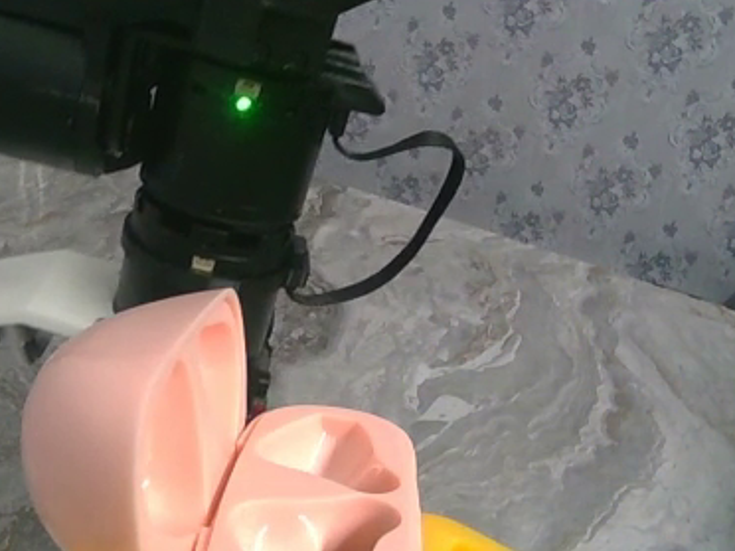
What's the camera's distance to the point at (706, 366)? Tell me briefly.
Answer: Its depth is about 0.560 metres.
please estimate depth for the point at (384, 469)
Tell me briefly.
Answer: Roughly 0.087 metres from the viewpoint.
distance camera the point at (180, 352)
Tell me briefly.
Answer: Roughly 0.071 metres.
